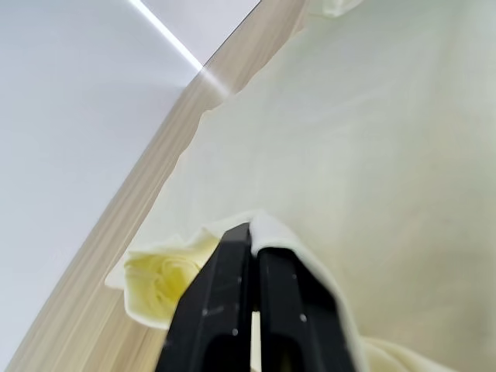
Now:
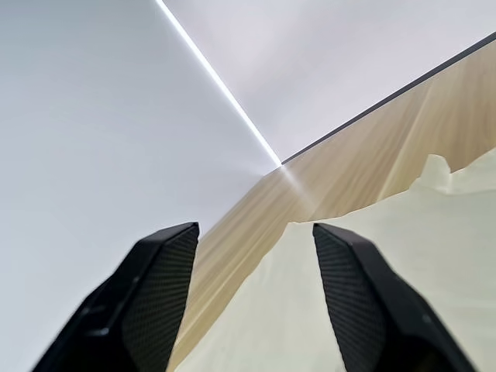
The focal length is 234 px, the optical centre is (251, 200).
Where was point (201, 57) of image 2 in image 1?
out of view
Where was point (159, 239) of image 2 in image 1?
on the gripper
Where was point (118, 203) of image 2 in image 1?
[4, 145]
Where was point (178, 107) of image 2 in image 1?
[42, 5]
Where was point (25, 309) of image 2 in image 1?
out of view
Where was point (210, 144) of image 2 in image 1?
[102, 51]
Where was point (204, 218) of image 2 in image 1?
[125, 145]
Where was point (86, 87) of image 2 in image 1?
out of view
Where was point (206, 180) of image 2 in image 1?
[112, 98]
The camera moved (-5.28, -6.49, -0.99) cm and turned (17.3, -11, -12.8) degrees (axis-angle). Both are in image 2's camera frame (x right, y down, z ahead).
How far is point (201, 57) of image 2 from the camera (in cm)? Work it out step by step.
Same point in image 1: out of view, so can't triangulate
Estimated depth ≈ 89.5 cm
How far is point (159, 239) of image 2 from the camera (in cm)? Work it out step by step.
Same point in image 1: it moves with the camera, so can't triangulate
Estimated depth ≈ 7.3 cm
